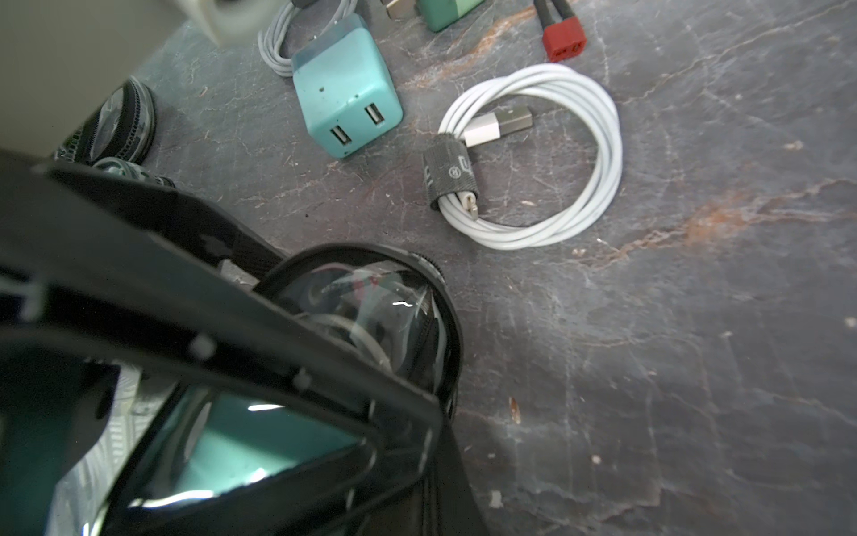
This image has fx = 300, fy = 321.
Query: In this image, is the teal adapter at pixel column 343, row 82 narrower than 10 centimeters? Format: JSON
Result: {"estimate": true}
